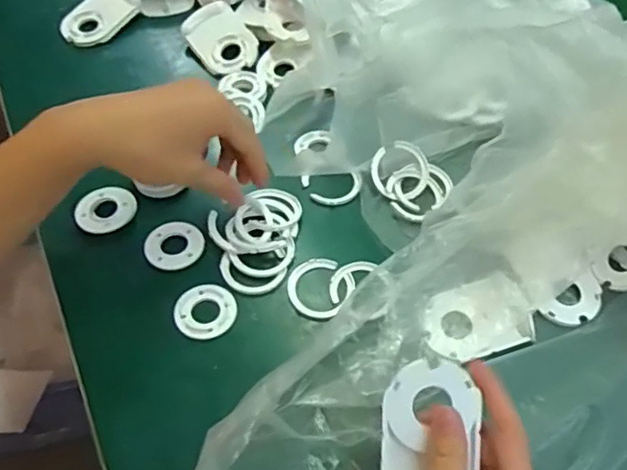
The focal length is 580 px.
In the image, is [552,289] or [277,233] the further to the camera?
[277,233]

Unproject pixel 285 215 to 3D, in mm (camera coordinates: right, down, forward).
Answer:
(-23, -16, 489)

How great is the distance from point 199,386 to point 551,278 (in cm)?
26.3

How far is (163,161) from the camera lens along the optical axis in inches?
15.18

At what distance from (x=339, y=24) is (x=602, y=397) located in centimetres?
32.7

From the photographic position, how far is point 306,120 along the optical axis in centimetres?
54.6

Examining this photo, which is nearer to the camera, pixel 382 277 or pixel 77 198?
pixel 382 277

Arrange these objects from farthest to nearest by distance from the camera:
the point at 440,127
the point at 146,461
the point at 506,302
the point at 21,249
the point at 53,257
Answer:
the point at 21,249
the point at 440,127
the point at 53,257
the point at 506,302
the point at 146,461

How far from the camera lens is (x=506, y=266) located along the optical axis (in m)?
0.421

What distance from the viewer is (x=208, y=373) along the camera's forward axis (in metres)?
0.409

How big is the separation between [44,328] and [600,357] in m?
1.023

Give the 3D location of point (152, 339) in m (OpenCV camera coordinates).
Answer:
(-0.114, 0.075, 0.419)

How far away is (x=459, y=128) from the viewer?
20.92 inches

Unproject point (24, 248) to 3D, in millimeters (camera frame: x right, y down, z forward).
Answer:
(-555, 28, 1154)

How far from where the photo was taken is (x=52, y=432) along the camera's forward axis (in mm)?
1092

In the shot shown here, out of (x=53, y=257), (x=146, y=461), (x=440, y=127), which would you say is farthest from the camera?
(x=440, y=127)

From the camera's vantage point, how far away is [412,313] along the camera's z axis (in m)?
0.417

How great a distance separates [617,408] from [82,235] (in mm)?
410

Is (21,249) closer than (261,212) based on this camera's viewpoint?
No

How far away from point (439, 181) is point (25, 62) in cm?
48.5

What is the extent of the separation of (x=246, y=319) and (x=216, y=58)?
0.295m

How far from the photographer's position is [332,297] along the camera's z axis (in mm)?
446

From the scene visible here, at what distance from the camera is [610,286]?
0.447 metres
